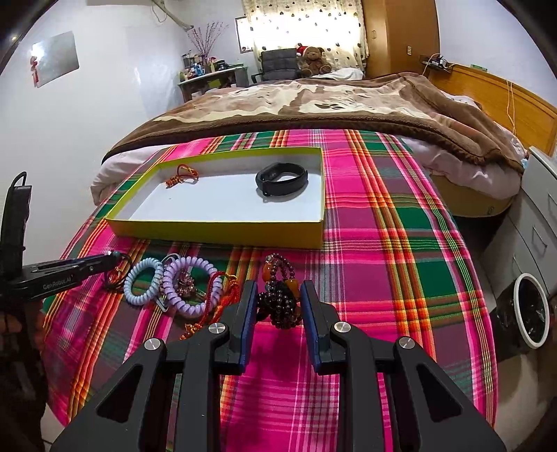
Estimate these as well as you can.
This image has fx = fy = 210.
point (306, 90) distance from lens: 106.5 cm
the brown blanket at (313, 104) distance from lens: 82.4 cm
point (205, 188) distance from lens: 28.5 cm
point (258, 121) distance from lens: 53.2 cm
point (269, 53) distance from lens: 182.5 cm
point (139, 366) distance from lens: 4.9 cm
